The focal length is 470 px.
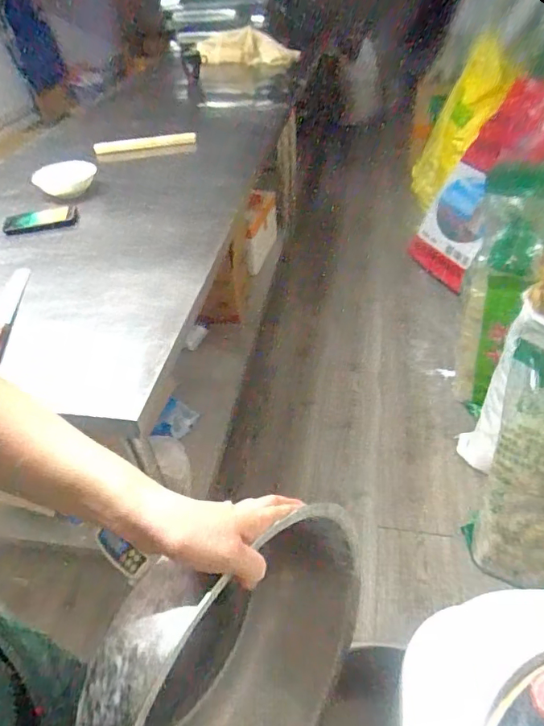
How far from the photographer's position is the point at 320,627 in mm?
544

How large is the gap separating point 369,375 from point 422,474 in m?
0.351

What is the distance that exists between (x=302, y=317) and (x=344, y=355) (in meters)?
0.206

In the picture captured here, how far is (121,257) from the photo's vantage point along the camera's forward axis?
35.46 inches

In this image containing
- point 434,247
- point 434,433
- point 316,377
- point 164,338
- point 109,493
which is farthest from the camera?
point 434,247

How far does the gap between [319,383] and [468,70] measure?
3.137 ft

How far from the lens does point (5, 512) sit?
1139 mm

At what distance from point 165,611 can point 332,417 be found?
1.113 meters

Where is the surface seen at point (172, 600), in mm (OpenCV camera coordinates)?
(-74, 177, 354)

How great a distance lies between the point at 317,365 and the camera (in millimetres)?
1502

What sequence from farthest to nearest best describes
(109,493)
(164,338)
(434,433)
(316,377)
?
(316,377) > (434,433) > (164,338) > (109,493)

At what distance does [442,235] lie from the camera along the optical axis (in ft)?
5.515

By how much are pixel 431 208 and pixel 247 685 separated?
1.703 meters

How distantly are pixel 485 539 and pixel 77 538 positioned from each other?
0.919 m

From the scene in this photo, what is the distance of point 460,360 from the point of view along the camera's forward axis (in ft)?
4.453

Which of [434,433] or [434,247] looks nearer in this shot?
[434,433]

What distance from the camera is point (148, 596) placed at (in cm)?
36.7

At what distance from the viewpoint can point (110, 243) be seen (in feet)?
3.053

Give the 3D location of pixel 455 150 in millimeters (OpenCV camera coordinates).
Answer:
(606, -705, 1565)

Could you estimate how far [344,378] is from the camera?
1483 millimetres

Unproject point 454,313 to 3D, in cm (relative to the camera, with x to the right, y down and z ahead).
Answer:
(50.2, -13.6, 130.3)

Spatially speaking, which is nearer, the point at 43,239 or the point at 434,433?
the point at 43,239

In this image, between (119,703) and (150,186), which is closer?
(119,703)
